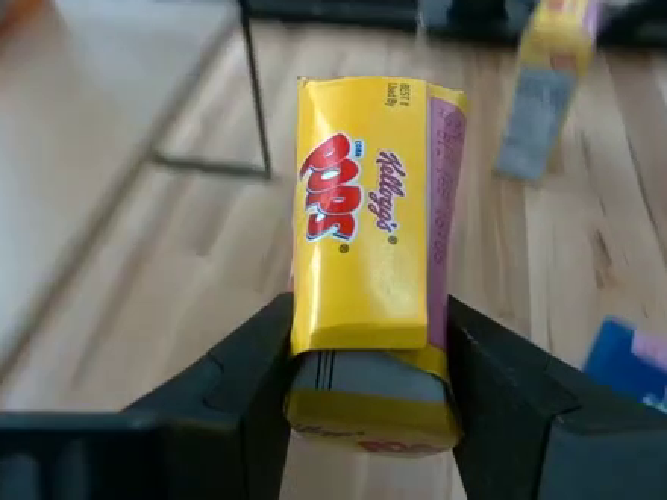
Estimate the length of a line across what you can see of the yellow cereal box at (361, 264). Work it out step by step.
Actual size ~ 2.8 cm
Opposite edges: (295, 264), (446, 266)
Apparent size = sqrt((446 - 295)**2 + (266 - 264)**2) = 151 px
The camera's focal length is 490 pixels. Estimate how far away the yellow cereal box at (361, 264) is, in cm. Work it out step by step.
Distance = focal length * actual size / apparent size = 490 * 2.8 / 151 = 9.1 cm
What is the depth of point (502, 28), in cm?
51.1
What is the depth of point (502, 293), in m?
0.328
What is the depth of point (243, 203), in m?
0.390
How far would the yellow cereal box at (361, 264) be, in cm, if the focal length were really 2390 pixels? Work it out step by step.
Distance = focal length * actual size / apparent size = 2390 * 2.8 / 151 = 44.3 cm
